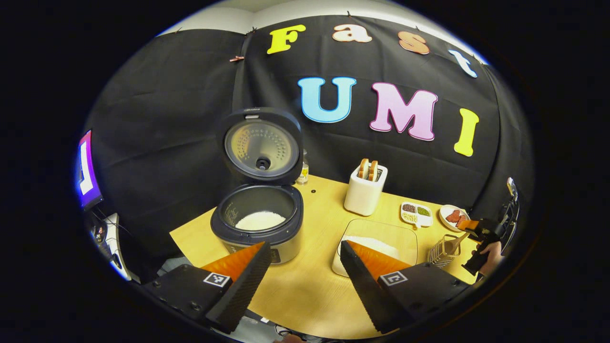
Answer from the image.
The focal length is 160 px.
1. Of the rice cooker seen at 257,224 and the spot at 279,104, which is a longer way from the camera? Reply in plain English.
The spot at 279,104 sits farther back.
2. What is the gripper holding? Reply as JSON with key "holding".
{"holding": null}
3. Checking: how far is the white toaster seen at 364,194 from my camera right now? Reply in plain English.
It's about 50.5 centimeters away.
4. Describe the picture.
A fisheye view shows an open gripper over a wooden table with an open rice cooker, a white toaster with bread, a clear tray and some dishes, in front of a black curtain with colourful letters reading "Fast UMI".
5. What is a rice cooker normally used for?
Cooking rice
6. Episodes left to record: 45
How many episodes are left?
There are 45 episodes left to record.
